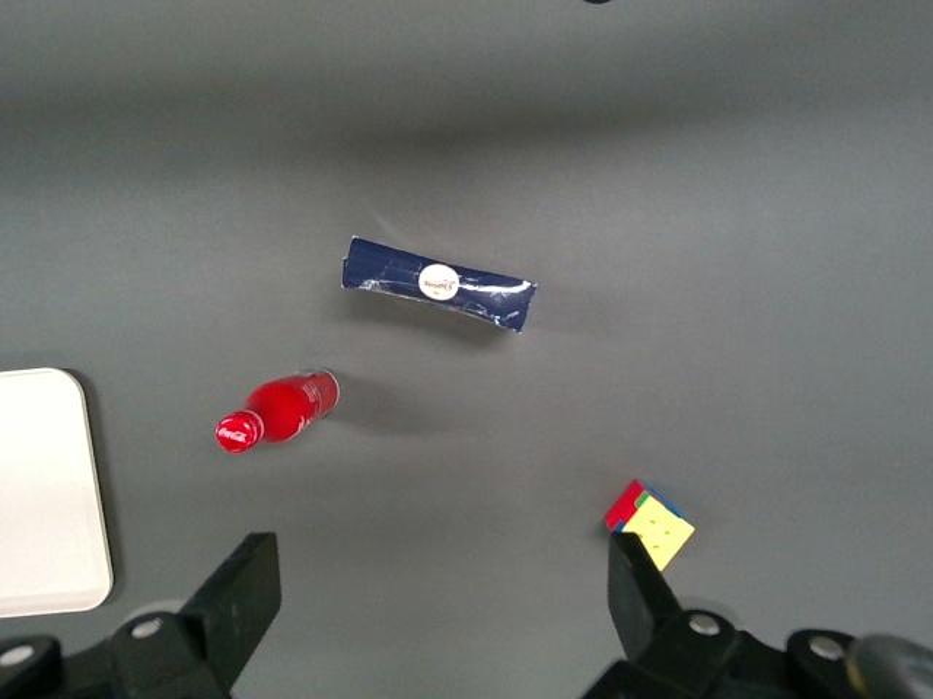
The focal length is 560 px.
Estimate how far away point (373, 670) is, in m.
0.619
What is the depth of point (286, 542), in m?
0.607
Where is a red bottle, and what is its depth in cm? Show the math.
Pixel: (283, 407)
Edges: (264, 384), (290, 438)
Size in pixels = sqrt((290 - 264)**2 + (438 - 384)**2) = 60 px
True size ~ 5.1 cm
Depth = focal length * true size / size in pixels = 560 * 5.1 / 60 = 47.6 cm
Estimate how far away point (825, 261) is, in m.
0.568
